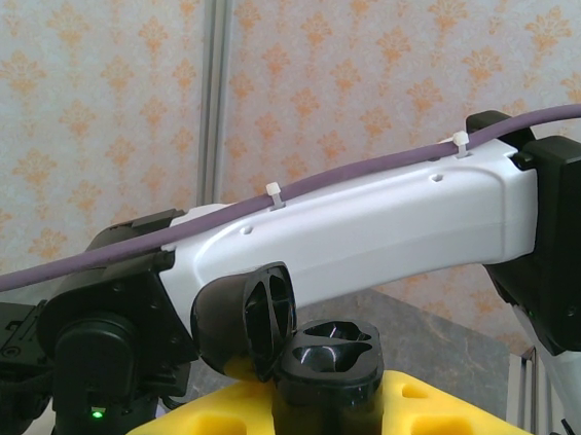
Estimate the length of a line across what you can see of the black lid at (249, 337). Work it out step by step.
Actual size ≈ 1.9 cm
Endpoints: (232, 276), (262, 381)
Apparent size = √((262 − 232)² + (381 − 276)²) = 109 px
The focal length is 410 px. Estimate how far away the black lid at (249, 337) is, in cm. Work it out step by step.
Depth = focal length × actual size / apparent size = 410 × 1.9 / 109 = 7.1 cm
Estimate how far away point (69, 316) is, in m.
0.18
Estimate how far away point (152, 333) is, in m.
0.19
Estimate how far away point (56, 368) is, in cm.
17.6
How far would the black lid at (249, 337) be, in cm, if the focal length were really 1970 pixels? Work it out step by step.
Depth = focal length × actual size / apparent size = 1970 × 1.9 / 109 = 34.3 cm
